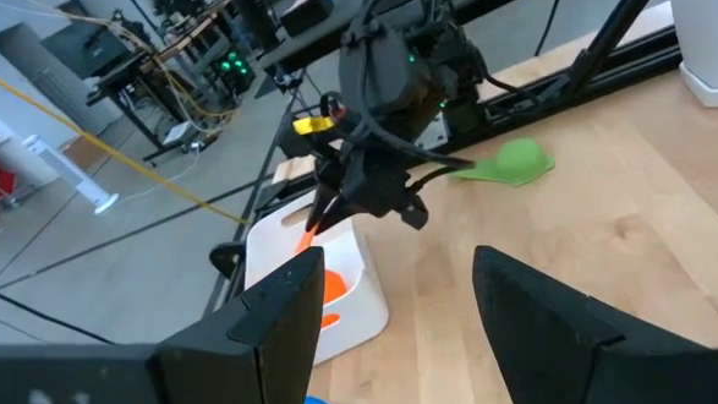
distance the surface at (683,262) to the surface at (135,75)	4.44m
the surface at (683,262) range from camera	0.32m
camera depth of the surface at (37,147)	3.69m
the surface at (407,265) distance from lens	0.46m
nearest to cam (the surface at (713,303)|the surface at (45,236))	the surface at (713,303)
